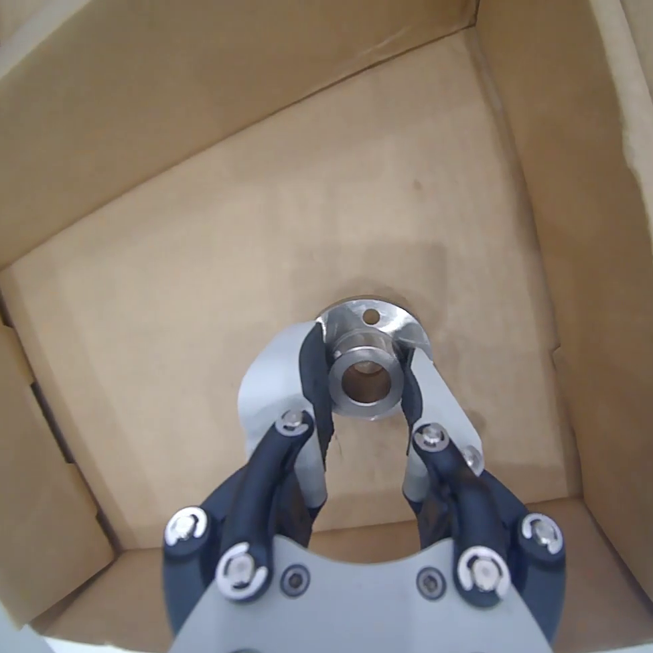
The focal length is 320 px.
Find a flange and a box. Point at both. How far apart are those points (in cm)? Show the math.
Flange: pixel (369, 335), depth ≈ 12.8 cm
Box: pixel (169, 183), depth ≈ 15.0 cm
Gap across the image ≈ 12.3 cm
Depth gap = 15.0 - 12.8 = 2.2 cm
Distance = √(gap across the image² + depth gap²) = √(12.3² + 2.2²) = 12.5 cm
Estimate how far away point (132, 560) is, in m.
0.206
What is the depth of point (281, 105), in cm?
12.9
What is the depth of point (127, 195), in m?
0.156
